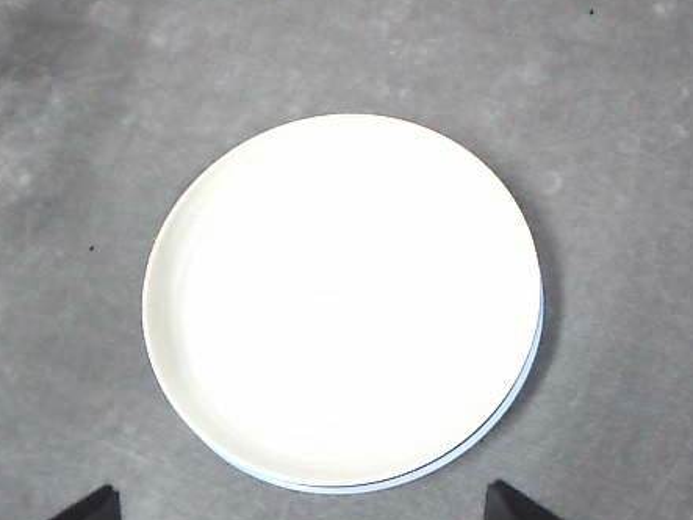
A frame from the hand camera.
depth from camera for the white plate located at (344, 293)
[1] 7.1 inches [2] 15.4 inches [3] 33.4 inches
[2]

Width across the white plate located at (344, 293), please.
[1] 8.2 inches [2] 12.6 inches
[1]

how far is the blue plate located at (521, 368) from the white plate located at (344, 293) in real life
[1] 4.2 inches [2] 7.0 inches
[1]

